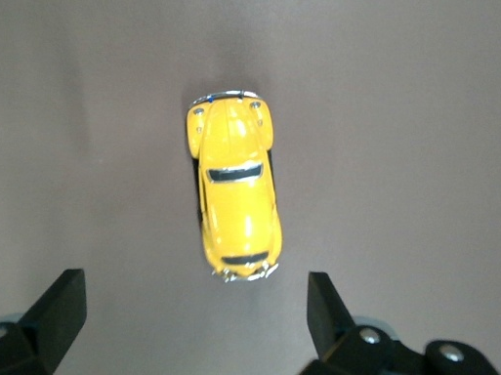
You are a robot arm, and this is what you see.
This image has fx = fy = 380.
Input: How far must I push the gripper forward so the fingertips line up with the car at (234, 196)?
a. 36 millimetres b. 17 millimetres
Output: a
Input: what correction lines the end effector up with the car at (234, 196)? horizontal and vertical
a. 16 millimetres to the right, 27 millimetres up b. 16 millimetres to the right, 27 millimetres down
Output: a
